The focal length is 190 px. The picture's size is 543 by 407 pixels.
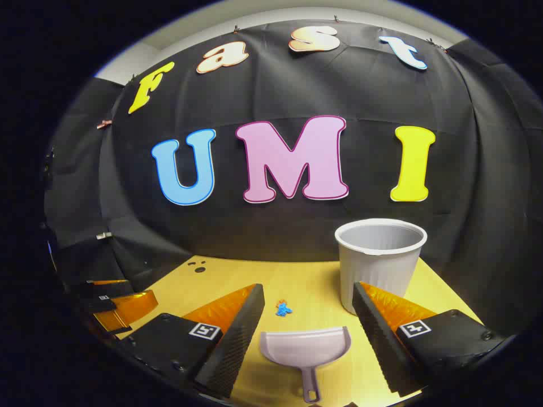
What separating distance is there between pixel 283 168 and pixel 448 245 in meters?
0.840

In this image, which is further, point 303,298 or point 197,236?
point 197,236

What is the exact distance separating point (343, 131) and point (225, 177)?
0.483m

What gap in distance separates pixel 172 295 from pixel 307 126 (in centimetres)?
83.8

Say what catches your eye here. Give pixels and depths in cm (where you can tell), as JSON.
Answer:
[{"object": "ribbed grey bin", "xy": [379, 260], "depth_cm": 27.8}, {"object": "pale pink plastic dustpan", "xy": [306, 347]}]

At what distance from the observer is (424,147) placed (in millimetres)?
457

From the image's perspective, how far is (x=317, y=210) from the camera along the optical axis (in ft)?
2.132

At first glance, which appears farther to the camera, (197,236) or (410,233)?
(197,236)

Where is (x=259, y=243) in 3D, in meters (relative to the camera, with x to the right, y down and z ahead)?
(-0.056, 0.195, 0.760)

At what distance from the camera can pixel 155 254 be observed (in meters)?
0.799

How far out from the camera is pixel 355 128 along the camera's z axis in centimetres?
53.0

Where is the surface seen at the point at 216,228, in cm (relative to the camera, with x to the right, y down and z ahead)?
(-25.2, 12.2, 78.5)

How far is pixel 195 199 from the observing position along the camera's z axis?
747 mm

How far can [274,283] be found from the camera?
596 millimetres

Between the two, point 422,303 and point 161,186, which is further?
point 161,186

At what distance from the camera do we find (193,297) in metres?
0.525

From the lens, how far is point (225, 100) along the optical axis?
0.607 meters

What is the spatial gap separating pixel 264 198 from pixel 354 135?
1.385 ft
